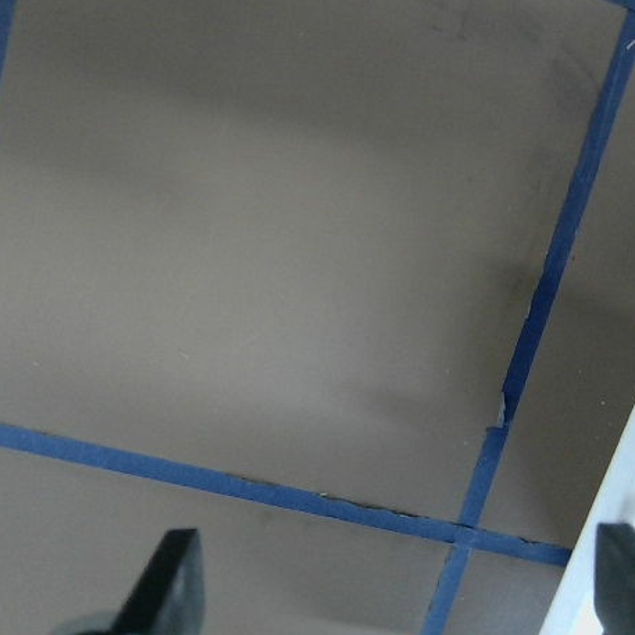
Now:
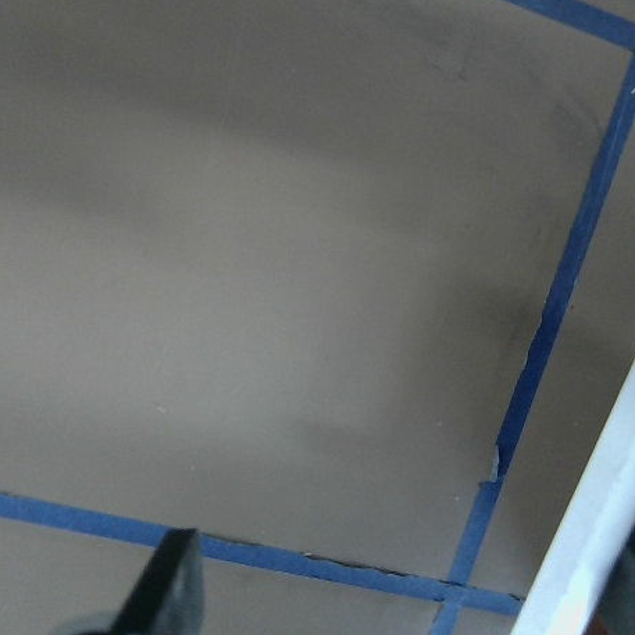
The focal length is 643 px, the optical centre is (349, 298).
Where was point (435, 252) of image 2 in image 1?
[439, 205]
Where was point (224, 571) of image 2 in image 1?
[245, 509]
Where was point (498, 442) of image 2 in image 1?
[503, 389]
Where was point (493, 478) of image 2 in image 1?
[500, 424]
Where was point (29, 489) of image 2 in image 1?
[66, 430]
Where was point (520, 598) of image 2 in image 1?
[529, 541]
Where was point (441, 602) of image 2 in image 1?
[452, 543]
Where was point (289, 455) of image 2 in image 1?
[304, 399]
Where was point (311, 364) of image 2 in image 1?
[324, 313]
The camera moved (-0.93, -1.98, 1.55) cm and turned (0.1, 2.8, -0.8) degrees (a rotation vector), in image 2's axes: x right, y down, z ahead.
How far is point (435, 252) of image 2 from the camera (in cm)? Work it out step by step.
In image 1: (439, 205)
Lens distortion: small
Corrected for the turn = (439, 205) rotated by (-0.1, -2.8, 0.8) degrees = (408, 208)
Parallax in y = 208 − 252 = -44 px
Pixels from centre = 208 − 298 = -90 px
Depth = (focal length × move down − pixels from centre × move ahead) / parallax = (643 × (-1.98) − (-90) × 1.55) / (-44) = (-1273.14 − (-139.5)) / (-44) = -1133.64 / (-44) = 25.8 cm
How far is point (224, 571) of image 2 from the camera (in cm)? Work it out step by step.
In image 1: (245, 509)
Lens distortion: small
Corrected for the turn = (245, 509) rotated by (-0.1, -2.8, 0.8) degrees = (209, 511)
Parallax in y = 511 − 571 = -60 px
Pixels from centre = 511 − 298 = 213 px
Depth = (focal length × move down − pixels from centre × move ahead) / parallax = (643 × (-1.98) − 213 × 1.55) / (-60) = (-1273.14 − 330.15) / (-60) = -1603.29 / (-60) = 26.7 cm
